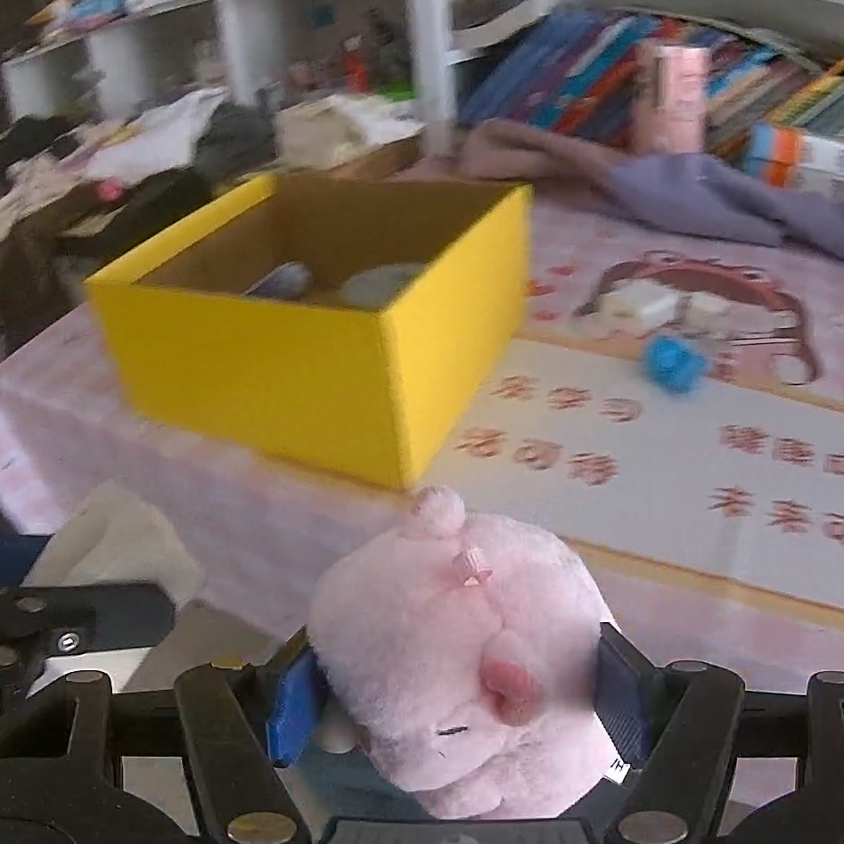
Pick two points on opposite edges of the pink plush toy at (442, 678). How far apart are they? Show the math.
Physical size ~ 5.3 cm
Opposite edges: (354, 725), (602, 594)
Apparent size = sqrt((602 - 354)**2 + (725 - 594)**2) = 280 px
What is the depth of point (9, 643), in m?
0.121
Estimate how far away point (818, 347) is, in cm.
49.2
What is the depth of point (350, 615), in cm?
11.6
